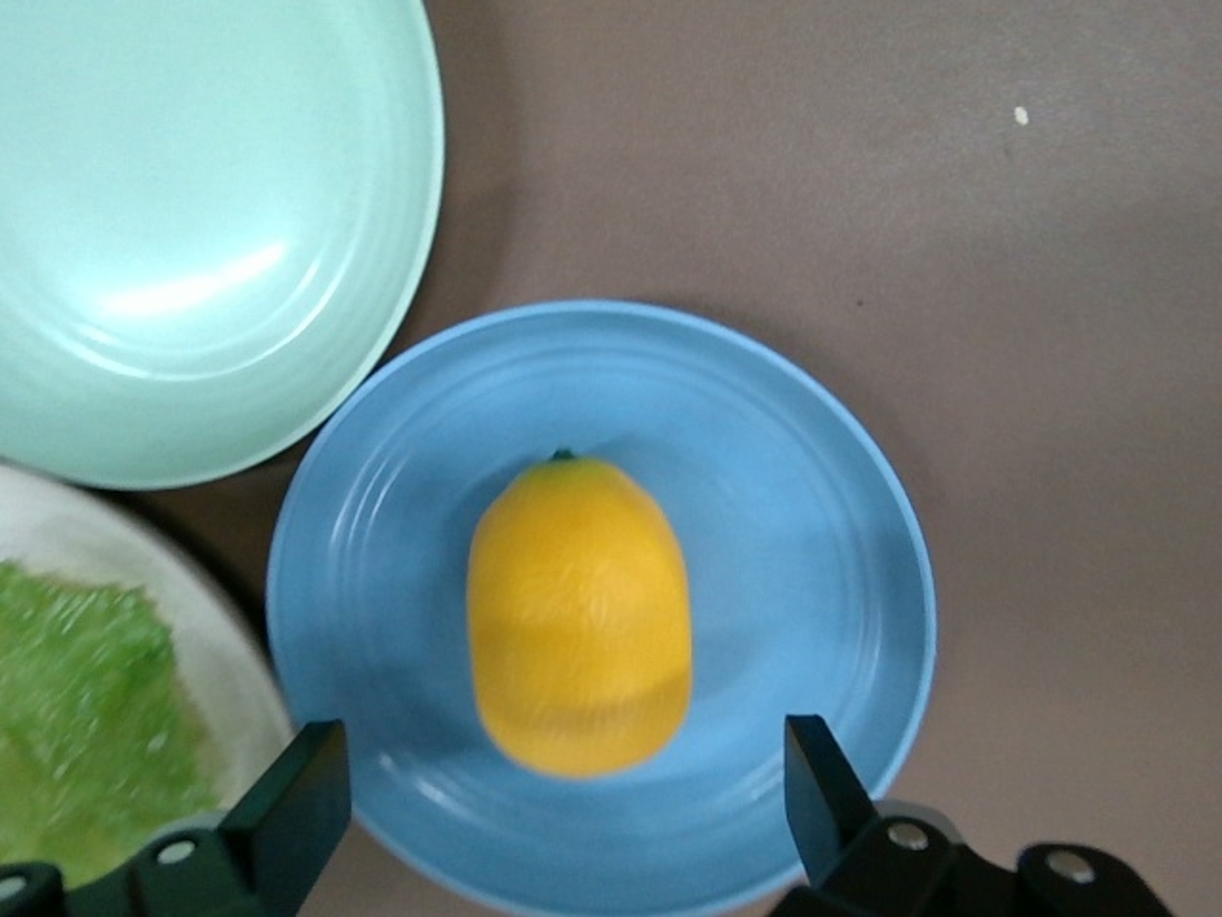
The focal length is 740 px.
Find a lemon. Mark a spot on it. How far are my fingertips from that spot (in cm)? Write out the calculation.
Where the fingertips would meet: at (567, 730), depth ≈ 16.4 cm
Lemon: at (579, 612), depth ≈ 17.6 cm
Ahead = object depth − fingertip depth = 17.6 − 16.4 = 1.2 cm
Right of the fingertips ≈ 0.2 cm
Down from the fingertips ≈ -2.4 cm
Total distance = √(ahead² + right² + down²) = √(1.2² + 0.2² + (-2.4)²) = 2.7 cm
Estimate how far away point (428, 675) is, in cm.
23.6
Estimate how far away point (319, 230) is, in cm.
20.6
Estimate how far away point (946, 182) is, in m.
0.202
